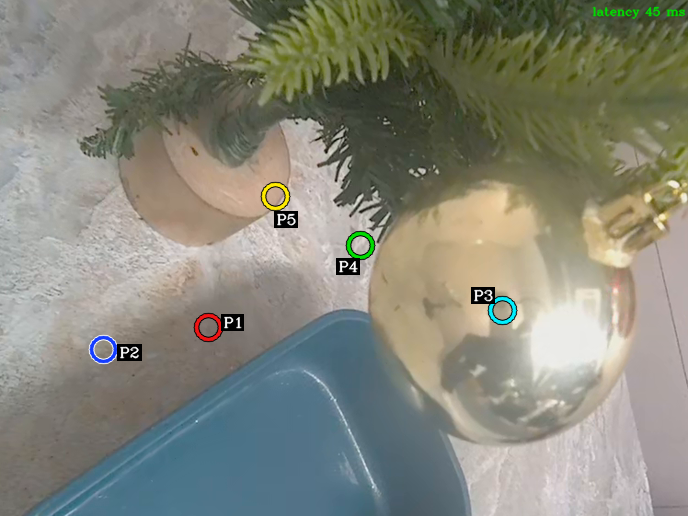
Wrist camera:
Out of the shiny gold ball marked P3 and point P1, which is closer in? shiny gold ball marked P3
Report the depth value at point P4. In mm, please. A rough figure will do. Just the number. 442
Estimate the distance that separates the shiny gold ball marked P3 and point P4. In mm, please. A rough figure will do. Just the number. 329
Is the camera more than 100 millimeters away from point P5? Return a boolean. true
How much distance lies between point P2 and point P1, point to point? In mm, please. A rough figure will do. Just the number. 57
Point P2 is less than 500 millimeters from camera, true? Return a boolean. true
